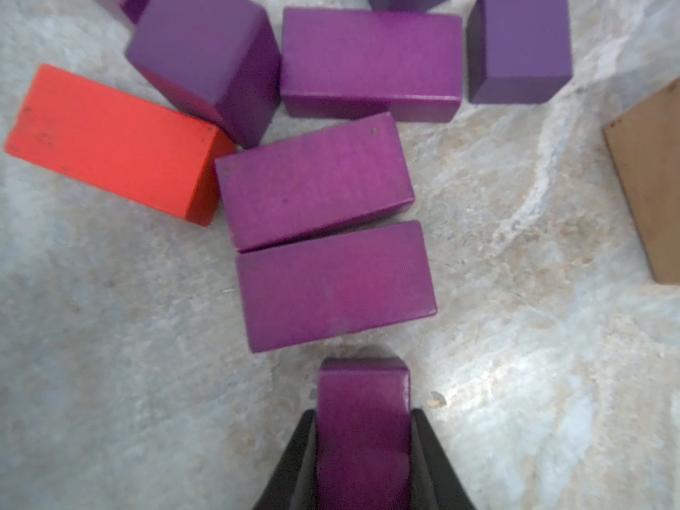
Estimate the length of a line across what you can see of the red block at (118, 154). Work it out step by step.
Real size ≈ 2.9 cm
Opposite edges: (105, 190), (139, 98)
Apparent size = sqrt((139 - 105)^2 + (190 - 98)^2) = 98 px
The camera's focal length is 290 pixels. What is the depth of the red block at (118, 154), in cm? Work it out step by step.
Distance from the camera = focal length * real size / apparent size = 290 * 2.9 / 98 = 8.6 cm
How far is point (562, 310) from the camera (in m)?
0.10
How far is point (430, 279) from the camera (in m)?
0.09
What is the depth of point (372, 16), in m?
0.09
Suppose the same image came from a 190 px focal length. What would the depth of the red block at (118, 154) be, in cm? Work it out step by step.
Distance from the camera = focal length * real size / apparent size = 190 * 2.9 / 98 = 5.6 cm
